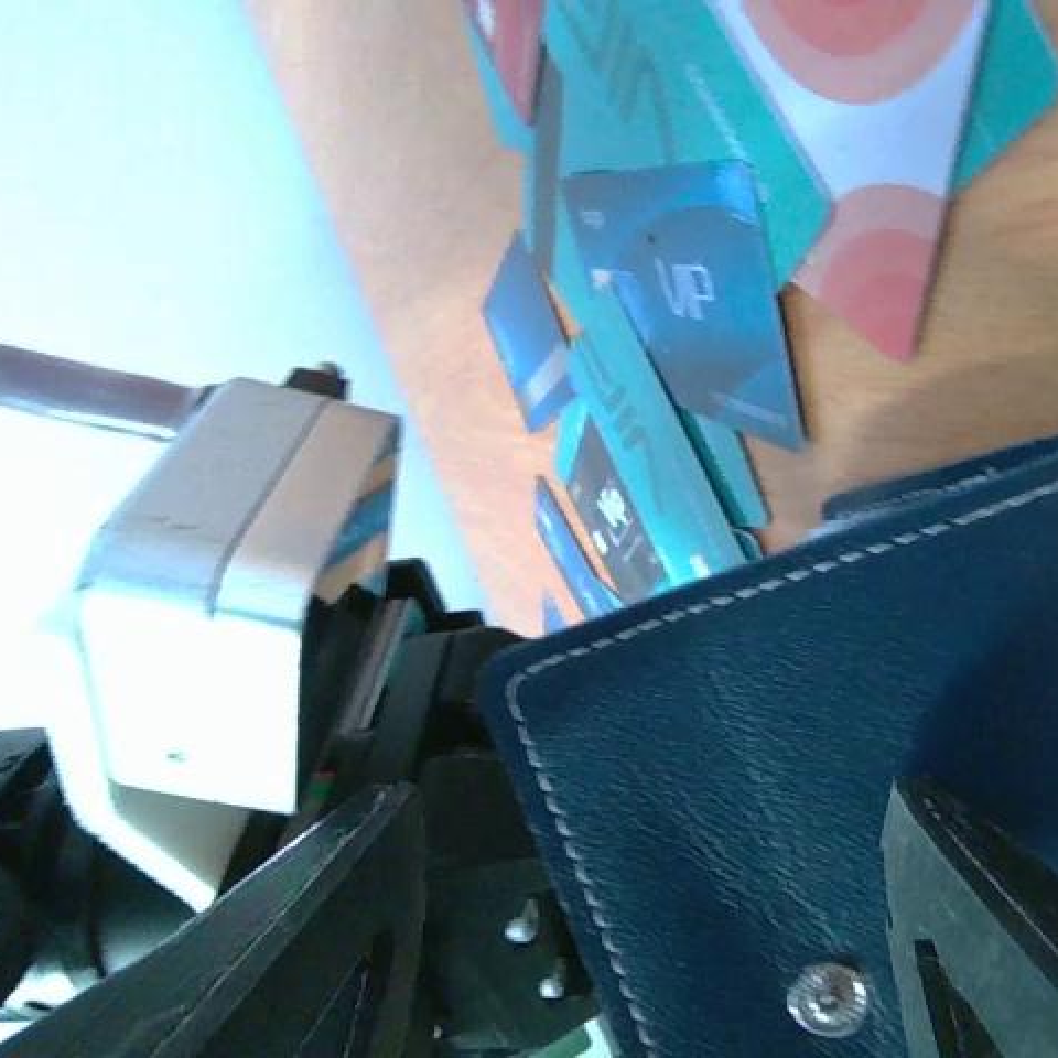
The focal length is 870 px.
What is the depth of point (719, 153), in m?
0.148
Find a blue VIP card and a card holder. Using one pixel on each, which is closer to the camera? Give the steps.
Blue VIP card: at (671, 232), depth ~ 17.4 cm
Card holder: at (990, 629), depth ~ 8.9 cm
Depths: 8.9 < 17.4
Closer: card holder
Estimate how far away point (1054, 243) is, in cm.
9.9
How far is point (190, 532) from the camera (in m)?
0.090
